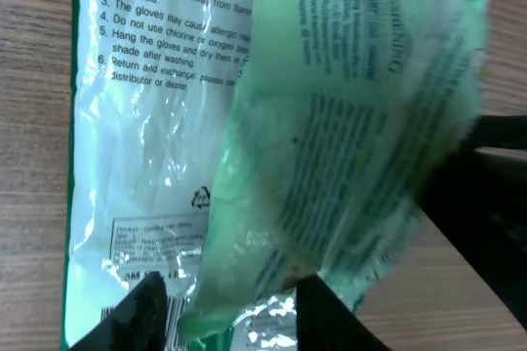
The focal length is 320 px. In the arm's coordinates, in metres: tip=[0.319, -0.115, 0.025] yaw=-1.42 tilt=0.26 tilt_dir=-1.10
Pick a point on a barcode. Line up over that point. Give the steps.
Barcode: at (176, 302)
Spot straight below the gripper: (221, 266)
Error right in the image ≈ -0.016 m
Error up in the image ≈ -0.024 m
Image right, in the arm's axes = (cos(yaw), sin(yaw)) = (cos(-1.42), sin(-1.42)) = (0.150, -0.989)
Image up, in the arm's axes = (-sin(yaw), cos(yaw)) = (0.989, 0.150)
Move = error right × image right + error up × image up = -0.016 × (0.150, -0.989) + (-0.024) × (0.989, 0.150) = (-0.026, 0.012) m
Goal = tip + move = (0.319, -0.115) + (-0.026, 0.012) = (0.293, -0.103) m
Distance to move = √((-0.026)² + 0.012²) = 0.029 m
Lined up already (within 0.02 m)? 0.029 ≥ 0.02, so no
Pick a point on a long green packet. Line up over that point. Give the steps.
Long green packet: at (355, 107)
Spot straight below the gripper: (221, 266)
Error right in the image ≈ 0.037 m
Error up in the image ≈ 0.052 m
Image right, in the arm's axes = (cos(yaw), sin(yaw)) = (cos(-1.42), sin(-1.42)) = (0.150, -0.989)
Image up, in the arm's axes = (-sin(yaw), cos(yaw)) = (0.989, 0.150)
Move = error right × image right + error up × image up = 0.037 × (0.150, -0.989) + 0.052 × (0.989, 0.150) = (0.057, -0.029) m
Goal = tip + move = (0.319, -0.115) + (0.057, -0.029) = (0.376, -0.144) m
Distance to move = √(0.057² + (-0.029)²) = 0.064 m
Lined up already (within 0.02 m)? 0.064 ≥ 0.02, so no
